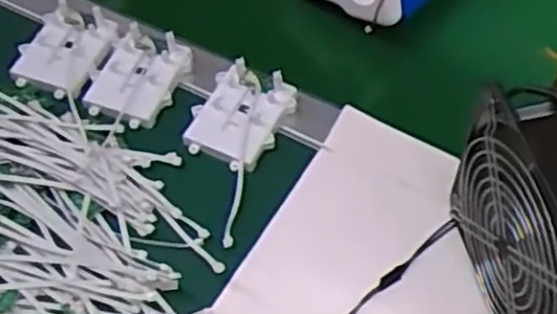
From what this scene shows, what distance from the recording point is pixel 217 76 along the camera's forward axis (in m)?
0.602

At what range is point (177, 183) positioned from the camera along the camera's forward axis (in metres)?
0.553

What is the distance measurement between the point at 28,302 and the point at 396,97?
1.248ft

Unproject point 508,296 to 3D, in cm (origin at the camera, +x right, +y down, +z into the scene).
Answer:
(14.0, 8.5, 45.4)

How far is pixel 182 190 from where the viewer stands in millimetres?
548

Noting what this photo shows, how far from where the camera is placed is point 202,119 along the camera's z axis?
581mm

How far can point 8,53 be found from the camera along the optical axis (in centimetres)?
61.1

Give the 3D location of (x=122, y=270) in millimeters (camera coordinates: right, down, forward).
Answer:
(-104, 75, 496)

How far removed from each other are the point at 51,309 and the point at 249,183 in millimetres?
163

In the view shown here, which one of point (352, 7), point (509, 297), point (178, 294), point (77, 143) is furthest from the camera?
point (352, 7)

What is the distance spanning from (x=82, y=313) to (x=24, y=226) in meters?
0.081

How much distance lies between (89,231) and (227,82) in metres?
0.160

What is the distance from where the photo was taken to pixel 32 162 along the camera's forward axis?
1.792 ft

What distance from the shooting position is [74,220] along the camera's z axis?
530 mm

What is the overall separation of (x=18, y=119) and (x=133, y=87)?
91 millimetres

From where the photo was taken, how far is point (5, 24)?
63.9 cm

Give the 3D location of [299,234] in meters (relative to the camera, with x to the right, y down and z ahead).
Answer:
(0.015, 0.055, 0.538)

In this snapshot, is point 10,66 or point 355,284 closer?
point 355,284

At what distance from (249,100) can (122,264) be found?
0.168 m

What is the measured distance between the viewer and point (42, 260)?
506 millimetres

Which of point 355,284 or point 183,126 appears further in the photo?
point 183,126

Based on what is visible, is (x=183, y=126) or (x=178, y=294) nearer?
(x=178, y=294)

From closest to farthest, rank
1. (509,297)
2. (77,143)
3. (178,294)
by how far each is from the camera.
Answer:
(509,297), (178,294), (77,143)
